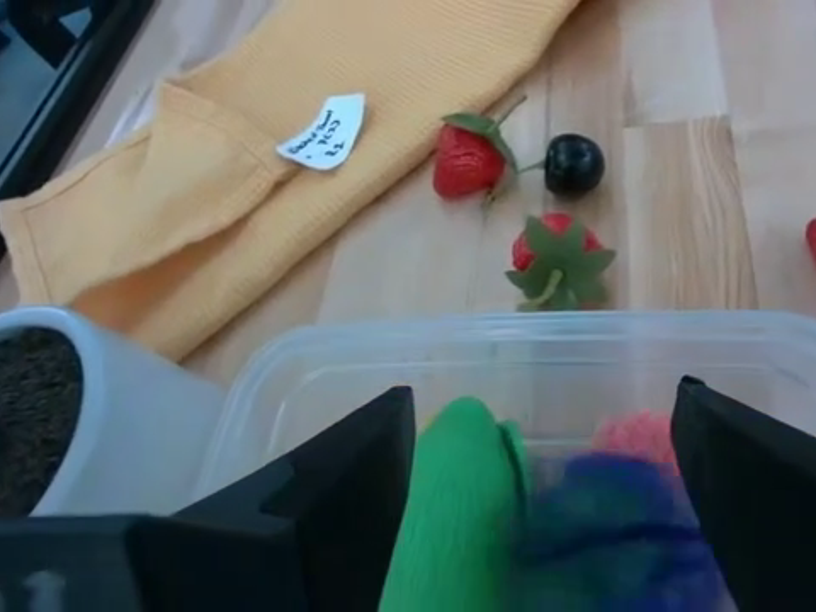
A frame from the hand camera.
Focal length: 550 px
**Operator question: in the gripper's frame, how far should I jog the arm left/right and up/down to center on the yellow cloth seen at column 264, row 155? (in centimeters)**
Left 12.5 centimeters, up 3.5 centimeters

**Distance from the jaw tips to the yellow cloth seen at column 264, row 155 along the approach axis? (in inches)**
7.6 inches

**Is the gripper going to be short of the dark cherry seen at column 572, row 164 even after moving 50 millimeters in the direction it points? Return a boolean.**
True

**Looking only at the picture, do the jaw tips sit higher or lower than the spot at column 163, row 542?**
Higher

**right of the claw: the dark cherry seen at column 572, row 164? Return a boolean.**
True

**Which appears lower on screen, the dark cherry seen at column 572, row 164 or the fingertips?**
The fingertips

